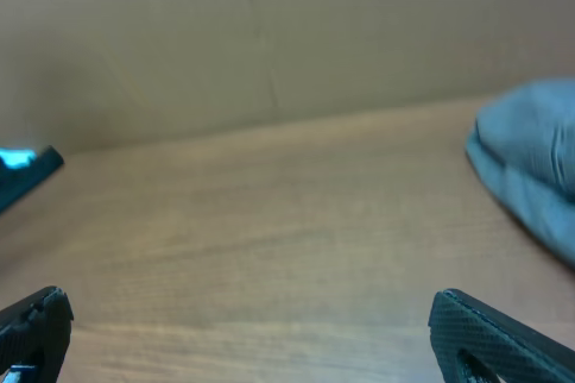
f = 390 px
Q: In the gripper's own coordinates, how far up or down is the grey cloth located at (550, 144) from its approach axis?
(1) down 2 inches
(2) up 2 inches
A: 1
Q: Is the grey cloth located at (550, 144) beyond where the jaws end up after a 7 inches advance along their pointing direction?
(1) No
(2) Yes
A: 2
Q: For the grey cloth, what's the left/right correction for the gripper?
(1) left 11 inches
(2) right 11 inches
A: 2
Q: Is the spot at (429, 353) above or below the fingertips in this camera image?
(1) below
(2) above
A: 1
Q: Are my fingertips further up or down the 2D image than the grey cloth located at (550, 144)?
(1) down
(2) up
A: 1
